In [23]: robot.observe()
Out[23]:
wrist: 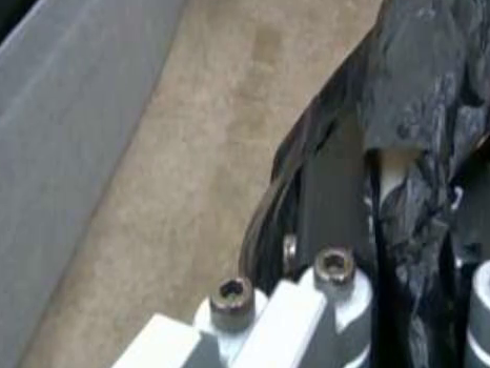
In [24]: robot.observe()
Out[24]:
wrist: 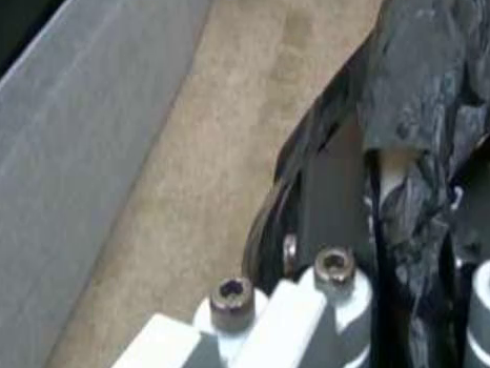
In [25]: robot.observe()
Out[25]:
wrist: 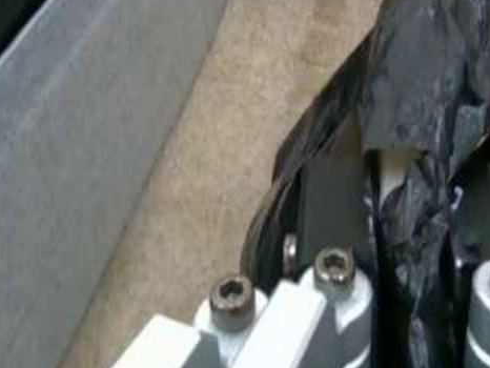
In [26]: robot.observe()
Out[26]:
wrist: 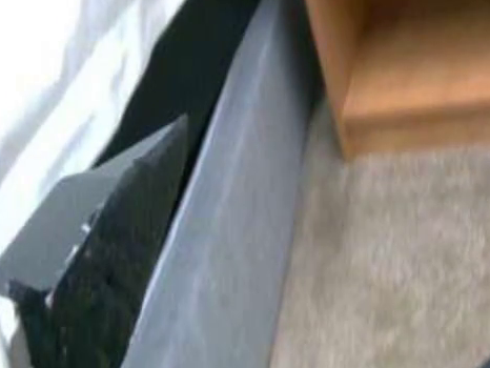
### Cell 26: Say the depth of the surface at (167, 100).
52.7 cm

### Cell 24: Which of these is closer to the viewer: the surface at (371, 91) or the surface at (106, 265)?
the surface at (371, 91)

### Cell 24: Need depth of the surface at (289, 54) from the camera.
77.2 cm

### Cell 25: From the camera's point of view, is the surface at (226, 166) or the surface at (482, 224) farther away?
the surface at (226, 166)

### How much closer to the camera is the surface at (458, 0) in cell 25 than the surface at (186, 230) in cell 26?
40.7 cm

